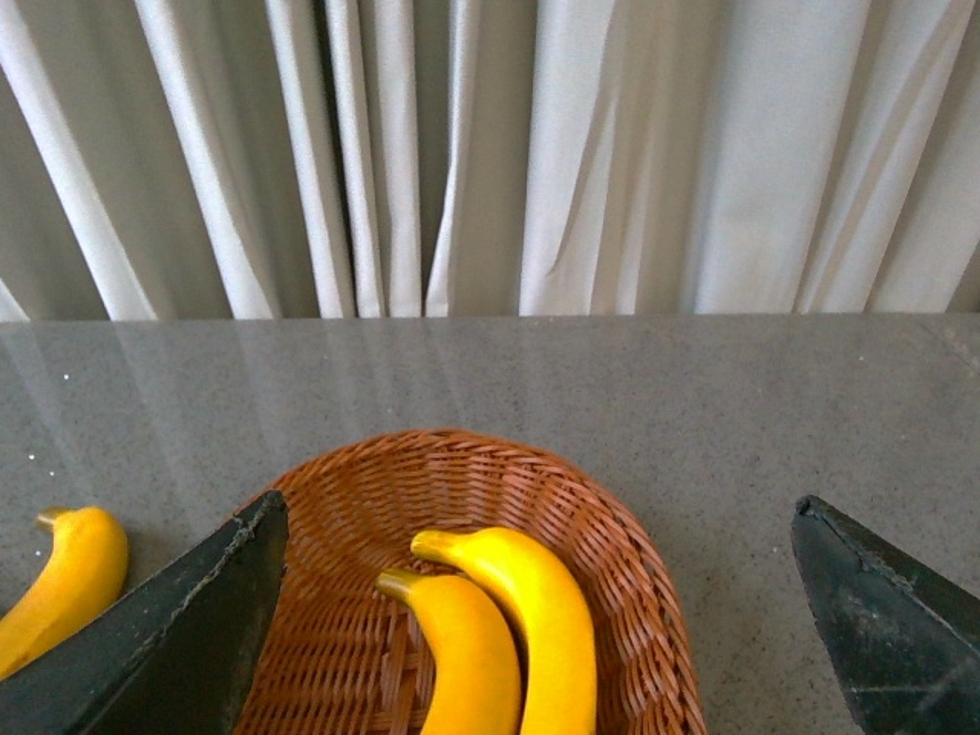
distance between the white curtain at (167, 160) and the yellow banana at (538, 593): 22 in
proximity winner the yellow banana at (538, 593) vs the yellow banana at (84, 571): the yellow banana at (538, 593)
